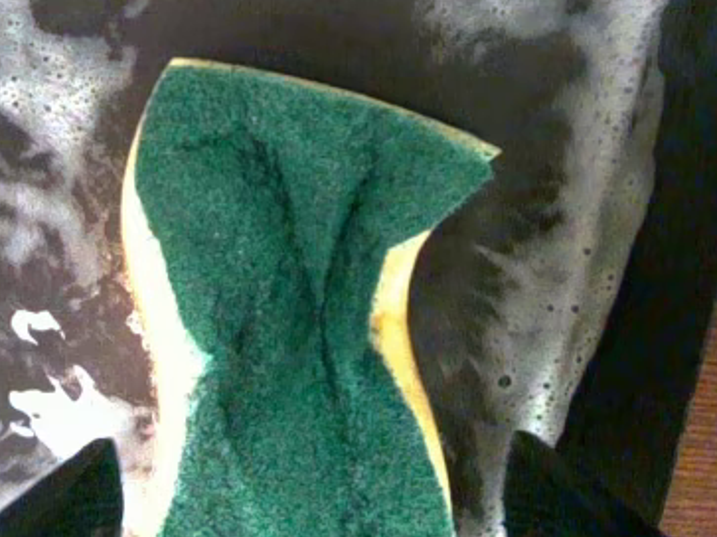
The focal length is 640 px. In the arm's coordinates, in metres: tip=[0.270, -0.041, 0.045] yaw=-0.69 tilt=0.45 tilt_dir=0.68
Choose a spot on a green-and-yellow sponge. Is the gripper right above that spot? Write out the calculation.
Green-and-yellow sponge: pixel (299, 283)
Where the gripper would land: (306, 448)
Gap right in the picture ≈ -0.001 m
Gap up in the picture ≈ 0.028 m
Picture right, in the arm's axes = (cos(yaw), sin(yaw)) = (cos(-0.69), sin(-0.69)) = (0.771, -0.637)
Picture up, in the arm's axes = (-sin(yaw), cos(yaw)) = (0.637, 0.771)
Move = gap right × picture right + gap up × picture up = -0.001 × (0.771, -0.637) + 0.028 × (0.637, 0.771) = (0.017, 0.022) m
Goal = tip + move = (0.270, -0.041) + (0.017, 0.022) = (0.287, -0.019) m
Length of the move = √(0.017² + 0.022²) = 0.028 m
Lined up (within 0.02 m)? 0.028 ≥ 0.02, so no
